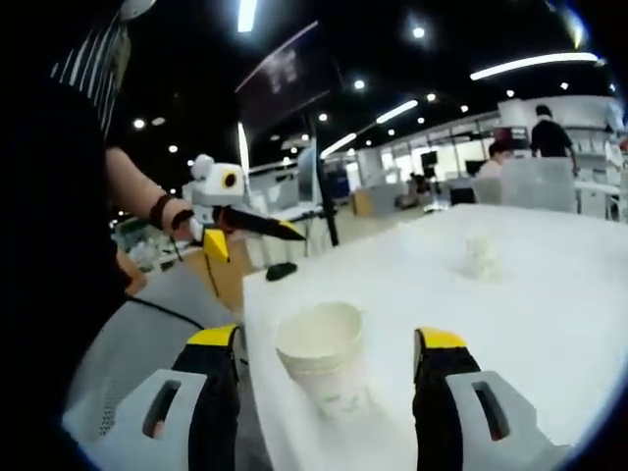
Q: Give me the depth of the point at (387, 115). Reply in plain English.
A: The point at (387, 115) sits about 4167 mm away.
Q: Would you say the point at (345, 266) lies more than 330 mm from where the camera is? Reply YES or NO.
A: YES
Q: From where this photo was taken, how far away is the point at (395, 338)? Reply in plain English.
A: Estimated at 248 mm.
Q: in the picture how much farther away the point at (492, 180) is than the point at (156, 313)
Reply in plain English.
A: Close to 1187 mm.
